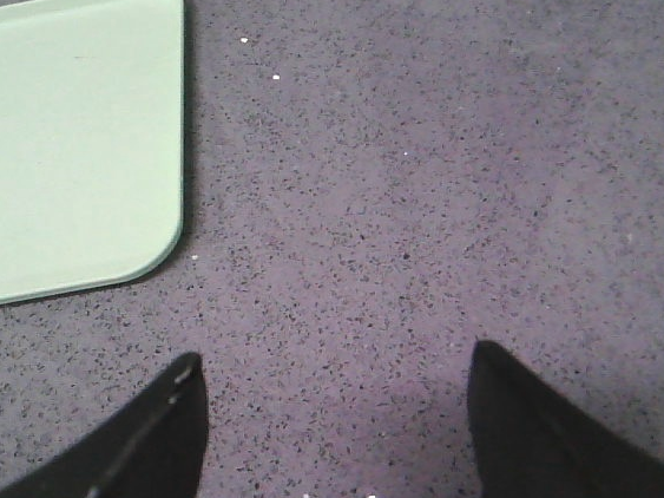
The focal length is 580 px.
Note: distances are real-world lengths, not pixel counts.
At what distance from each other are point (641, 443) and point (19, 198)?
1.182 ft

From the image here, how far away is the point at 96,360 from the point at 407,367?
0.158m

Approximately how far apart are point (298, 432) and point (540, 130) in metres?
0.218

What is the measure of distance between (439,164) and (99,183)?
0.207 meters

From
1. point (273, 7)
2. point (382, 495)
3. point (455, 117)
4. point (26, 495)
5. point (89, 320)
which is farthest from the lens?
point (273, 7)

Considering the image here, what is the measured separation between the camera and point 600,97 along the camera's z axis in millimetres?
348

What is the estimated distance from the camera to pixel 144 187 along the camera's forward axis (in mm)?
353

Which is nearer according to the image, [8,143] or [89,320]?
[89,320]

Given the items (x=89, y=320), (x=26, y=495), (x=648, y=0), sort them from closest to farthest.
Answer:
(x=26, y=495), (x=89, y=320), (x=648, y=0)

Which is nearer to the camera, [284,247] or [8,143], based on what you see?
[284,247]

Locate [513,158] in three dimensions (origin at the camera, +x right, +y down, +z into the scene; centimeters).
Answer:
(10.4, -5.2, 33.3)

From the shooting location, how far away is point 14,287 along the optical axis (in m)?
0.324

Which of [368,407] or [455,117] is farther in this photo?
[455,117]

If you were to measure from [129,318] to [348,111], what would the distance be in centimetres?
18.1

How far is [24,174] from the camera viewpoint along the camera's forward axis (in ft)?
1.218

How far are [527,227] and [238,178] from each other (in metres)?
0.169

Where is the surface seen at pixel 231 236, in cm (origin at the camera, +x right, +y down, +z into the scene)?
(-5.7, -0.7, 33.0)

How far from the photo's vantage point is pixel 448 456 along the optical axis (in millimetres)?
257

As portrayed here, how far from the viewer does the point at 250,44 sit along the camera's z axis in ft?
1.358

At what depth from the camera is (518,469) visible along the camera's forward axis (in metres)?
0.090

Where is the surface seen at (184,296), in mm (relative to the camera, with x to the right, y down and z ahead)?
(-79, 26, 314)

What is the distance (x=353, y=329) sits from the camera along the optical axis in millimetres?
292

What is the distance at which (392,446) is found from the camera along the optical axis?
0.860ft
